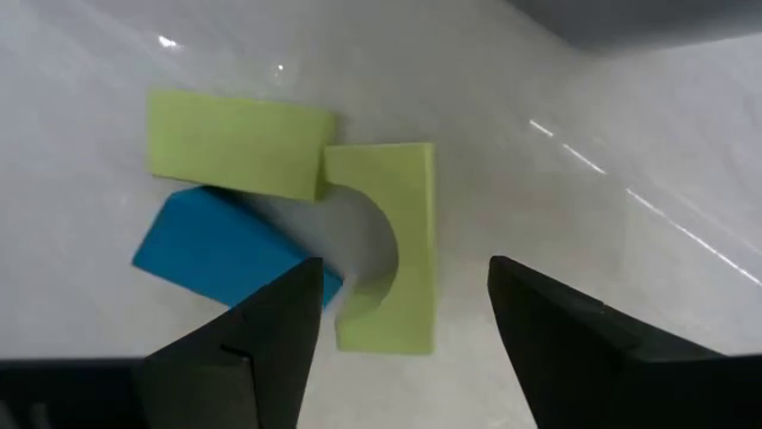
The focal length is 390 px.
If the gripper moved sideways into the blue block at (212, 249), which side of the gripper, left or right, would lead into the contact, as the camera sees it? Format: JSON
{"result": "left"}
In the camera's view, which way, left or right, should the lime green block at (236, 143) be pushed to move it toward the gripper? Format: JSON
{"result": "right"}
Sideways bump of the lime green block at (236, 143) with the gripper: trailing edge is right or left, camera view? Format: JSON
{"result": "right"}
